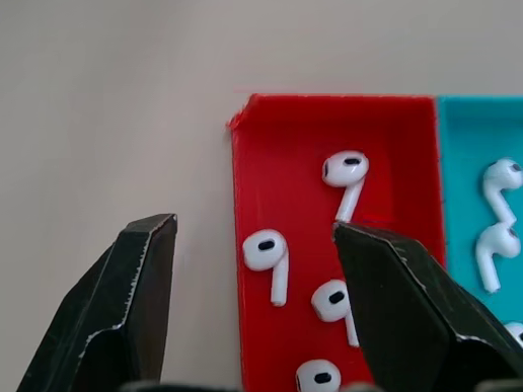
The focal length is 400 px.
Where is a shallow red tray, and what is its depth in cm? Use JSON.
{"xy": [270, 148], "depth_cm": 15.5}
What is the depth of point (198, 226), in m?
0.15
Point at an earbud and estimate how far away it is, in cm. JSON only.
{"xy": [347, 166], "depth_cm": 15.3}
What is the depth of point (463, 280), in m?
0.16
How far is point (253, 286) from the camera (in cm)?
15.0
